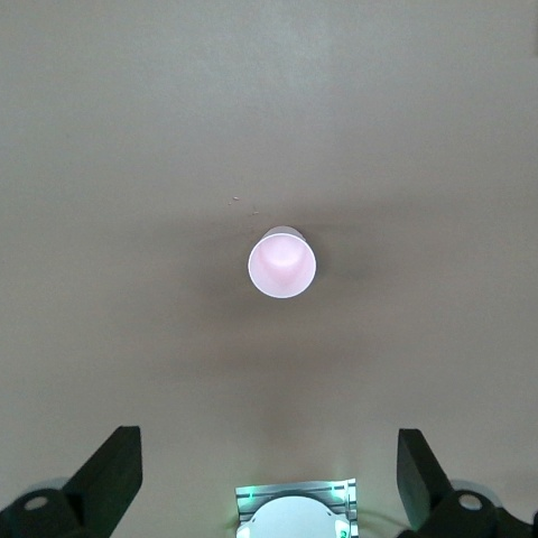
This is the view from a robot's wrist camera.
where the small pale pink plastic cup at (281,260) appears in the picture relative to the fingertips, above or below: above
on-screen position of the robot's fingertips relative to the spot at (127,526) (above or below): above
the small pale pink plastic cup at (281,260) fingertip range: 380 millimetres
